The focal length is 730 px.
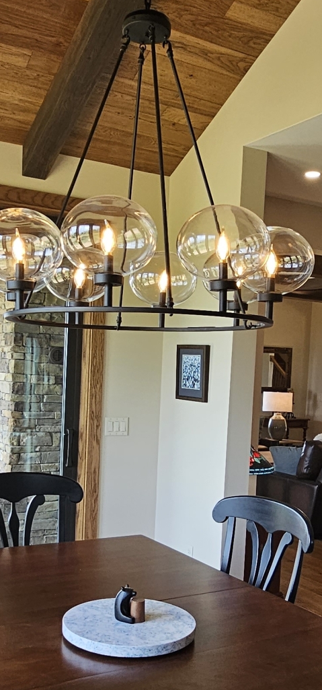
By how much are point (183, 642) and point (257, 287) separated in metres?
1.00

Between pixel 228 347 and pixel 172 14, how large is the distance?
1672 mm

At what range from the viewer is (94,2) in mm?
3473

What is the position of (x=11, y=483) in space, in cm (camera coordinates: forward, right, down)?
(297, -62, 58)

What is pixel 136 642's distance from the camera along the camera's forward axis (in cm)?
177

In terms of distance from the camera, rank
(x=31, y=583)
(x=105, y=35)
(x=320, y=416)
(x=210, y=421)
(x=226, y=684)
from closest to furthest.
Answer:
1. (x=226, y=684)
2. (x=31, y=583)
3. (x=105, y=35)
4. (x=210, y=421)
5. (x=320, y=416)

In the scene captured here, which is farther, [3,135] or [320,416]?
[320,416]

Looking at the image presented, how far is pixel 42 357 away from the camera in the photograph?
467 cm

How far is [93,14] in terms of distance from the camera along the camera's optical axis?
350cm

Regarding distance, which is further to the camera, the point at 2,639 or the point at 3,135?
the point at 3,135

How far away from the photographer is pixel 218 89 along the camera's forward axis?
4211mm

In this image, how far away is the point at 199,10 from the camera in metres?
3.73

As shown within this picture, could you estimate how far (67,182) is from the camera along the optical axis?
175 inches

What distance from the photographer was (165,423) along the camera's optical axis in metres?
4.76

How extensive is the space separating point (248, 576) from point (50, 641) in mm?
1467

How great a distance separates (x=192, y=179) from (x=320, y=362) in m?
7.74

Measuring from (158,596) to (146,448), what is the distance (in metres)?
2.55

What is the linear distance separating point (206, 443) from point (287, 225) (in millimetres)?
2194

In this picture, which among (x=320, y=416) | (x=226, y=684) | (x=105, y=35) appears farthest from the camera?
(x=320, y=416)

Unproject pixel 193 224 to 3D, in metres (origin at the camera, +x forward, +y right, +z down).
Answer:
(2.03, 0.09, -0.32)

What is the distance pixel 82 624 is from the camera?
188 cm

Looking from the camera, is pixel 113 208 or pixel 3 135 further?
pixel 3 135

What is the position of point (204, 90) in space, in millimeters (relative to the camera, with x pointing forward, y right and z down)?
(4195, 239, -1380)
